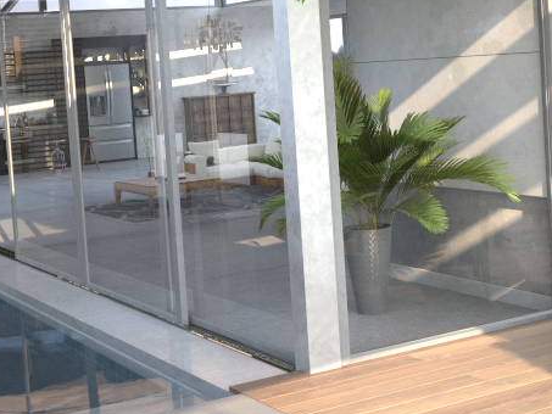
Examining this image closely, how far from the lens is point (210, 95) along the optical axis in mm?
6876

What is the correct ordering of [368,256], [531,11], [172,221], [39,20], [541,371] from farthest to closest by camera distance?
[39,20], [172,221], [531,11], [368,256], [541,371]

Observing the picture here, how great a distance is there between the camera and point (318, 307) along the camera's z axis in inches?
239

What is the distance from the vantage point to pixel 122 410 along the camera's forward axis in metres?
5.89

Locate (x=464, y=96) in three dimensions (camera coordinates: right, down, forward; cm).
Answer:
(114, -67, 656)

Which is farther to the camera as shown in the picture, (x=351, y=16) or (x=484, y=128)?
(x=484, y=128)

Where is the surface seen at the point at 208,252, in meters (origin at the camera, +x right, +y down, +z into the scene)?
(-0.44, 0.30, 7.16)

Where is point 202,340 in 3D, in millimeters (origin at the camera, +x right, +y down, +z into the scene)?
(-475, 858, 7049)

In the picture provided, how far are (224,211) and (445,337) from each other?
5.12 feet

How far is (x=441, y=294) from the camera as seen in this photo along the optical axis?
21.6 ft

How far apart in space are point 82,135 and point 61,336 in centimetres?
181

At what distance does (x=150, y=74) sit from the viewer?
7.41 meters

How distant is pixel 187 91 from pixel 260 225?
1182 mm

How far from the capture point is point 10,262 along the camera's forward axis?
10424 mm

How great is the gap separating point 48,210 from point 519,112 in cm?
454

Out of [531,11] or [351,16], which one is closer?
[351,16]

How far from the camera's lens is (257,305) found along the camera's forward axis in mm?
6675

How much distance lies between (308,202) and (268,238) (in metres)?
0.58

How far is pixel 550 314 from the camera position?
7.01 metres

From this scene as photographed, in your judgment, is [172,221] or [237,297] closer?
[237,297]

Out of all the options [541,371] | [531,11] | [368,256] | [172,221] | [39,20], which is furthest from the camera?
[39,20]

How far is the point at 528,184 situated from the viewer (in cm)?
689

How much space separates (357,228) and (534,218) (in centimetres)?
136
